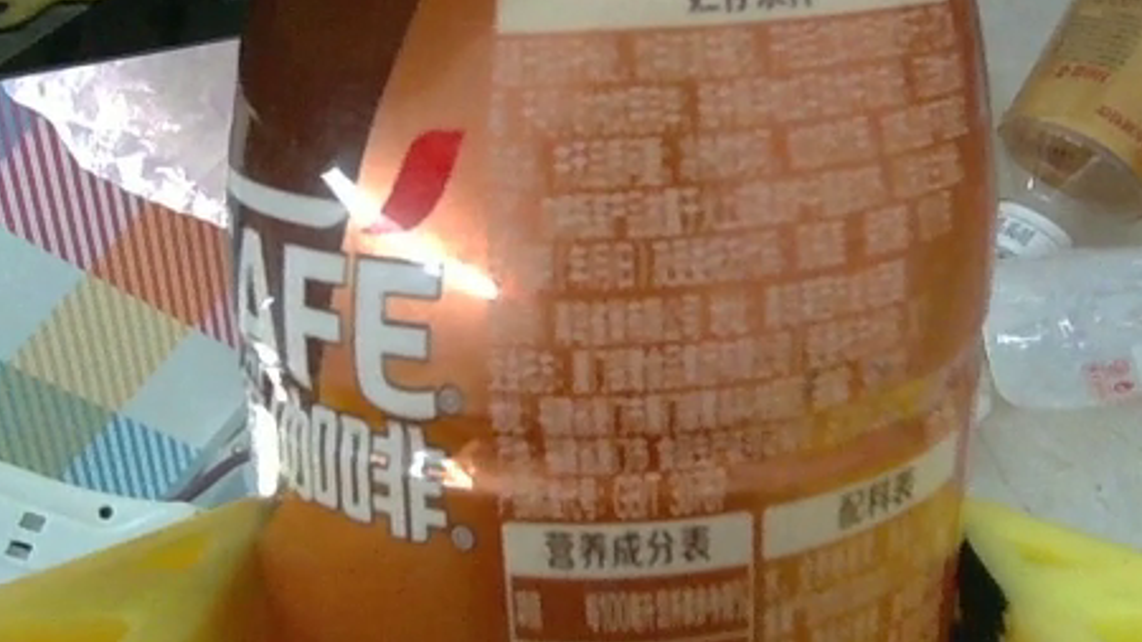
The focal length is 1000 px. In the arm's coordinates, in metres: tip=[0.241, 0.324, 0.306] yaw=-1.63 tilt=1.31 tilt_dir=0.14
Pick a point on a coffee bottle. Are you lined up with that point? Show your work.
Coffee bottle: at (605, 201)
Going straight down, the gripper lands at: (608, 557)
Error right in the picture ≈ 0.027 m
Error up in the picture ≈ 0.003 m
Picture right, in the arm's axes = (cos(yaw), sin(yaw)) = (cos(-1.63), sin(-1.63)) = (-0.059, -0.998)
Picture up, in the arm's axes = (-sin(yaw), cos(yaw)) = (0.998, -0.059)
Move = error right * picture right + error up * picture up = 0.027 * (-0.059, -0.998) + 0.003 * (0.998, -0.059) = (0.001, -0.027) m
Target = tip + move = (0.241, 0.324) + (0.001, -0.027) = (0.242, 0.297) m
Distance to move = sqrt(0.001^2 + (-0.027)^2) = 0.027 m
Lined up (within 0.02 m)? 0.027 >= 0.02, so no
